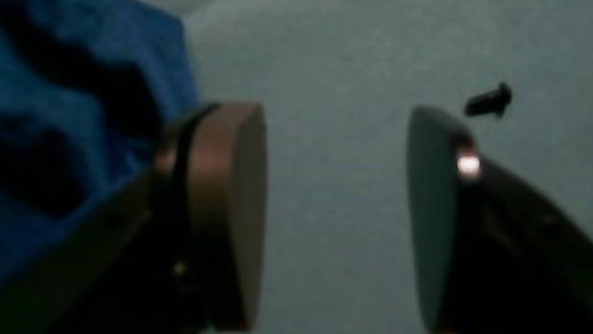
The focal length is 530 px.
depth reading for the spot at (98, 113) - 18.2 cm.
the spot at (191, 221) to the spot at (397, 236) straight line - 11.9 cm.
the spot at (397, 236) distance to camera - 19.0 cm.
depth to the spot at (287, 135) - 19.4 cm.
